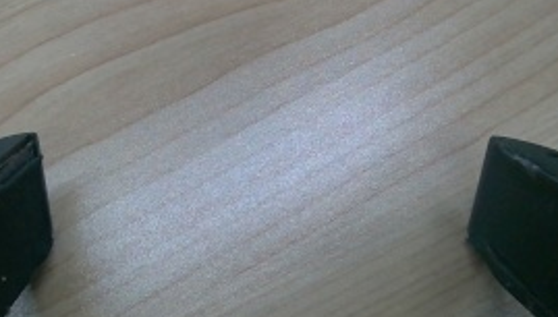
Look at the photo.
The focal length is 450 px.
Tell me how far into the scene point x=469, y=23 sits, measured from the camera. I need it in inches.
5.3 in
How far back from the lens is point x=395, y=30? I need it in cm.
13.1 cm
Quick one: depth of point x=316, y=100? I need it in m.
0.119 m
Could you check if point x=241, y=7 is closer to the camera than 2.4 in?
no
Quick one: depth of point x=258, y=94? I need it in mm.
118 mm
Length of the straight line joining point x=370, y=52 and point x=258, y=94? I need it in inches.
1.3 in
